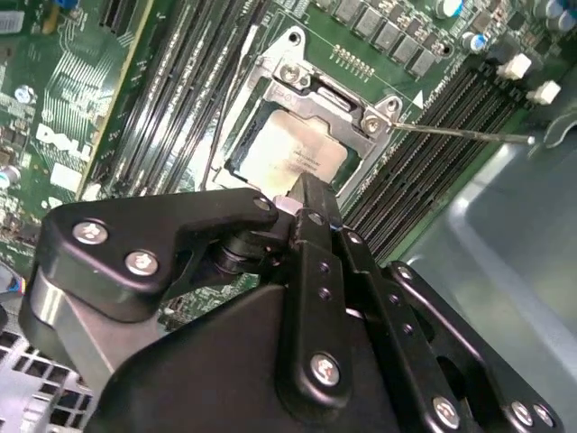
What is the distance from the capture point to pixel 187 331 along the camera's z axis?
66 mm

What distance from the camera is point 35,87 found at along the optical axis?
0.529 ft

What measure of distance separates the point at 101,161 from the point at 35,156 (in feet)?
0.15

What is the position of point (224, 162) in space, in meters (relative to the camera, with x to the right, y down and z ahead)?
(-0.031, -0.026, 0.180)

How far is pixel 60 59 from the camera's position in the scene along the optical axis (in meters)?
0.16

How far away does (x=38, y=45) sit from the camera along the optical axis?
15.3 cm

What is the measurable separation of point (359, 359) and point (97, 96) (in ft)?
0.53

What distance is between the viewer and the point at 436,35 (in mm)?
159

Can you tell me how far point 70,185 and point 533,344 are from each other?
22.2 cm

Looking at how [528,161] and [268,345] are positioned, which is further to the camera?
[528,161]

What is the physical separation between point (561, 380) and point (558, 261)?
0.04 meters

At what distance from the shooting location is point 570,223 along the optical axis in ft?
0.47

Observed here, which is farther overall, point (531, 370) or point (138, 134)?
point (138, 134)

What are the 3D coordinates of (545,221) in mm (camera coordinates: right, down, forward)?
(112, 3, 152)

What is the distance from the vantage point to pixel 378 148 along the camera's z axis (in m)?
0.18

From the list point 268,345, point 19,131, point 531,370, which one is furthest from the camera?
point 19,131

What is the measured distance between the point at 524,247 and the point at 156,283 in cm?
15.7

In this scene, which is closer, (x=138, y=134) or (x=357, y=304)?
(x=357, y=304)

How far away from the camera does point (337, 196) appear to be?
0.20 meters

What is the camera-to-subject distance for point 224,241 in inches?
4.19

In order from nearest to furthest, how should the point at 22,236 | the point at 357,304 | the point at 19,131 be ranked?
the point at 357,304, the point at 19,131, the point at 22,236

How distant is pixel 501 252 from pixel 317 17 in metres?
0.13

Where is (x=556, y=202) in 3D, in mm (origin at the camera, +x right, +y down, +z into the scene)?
(116, -5, 152)
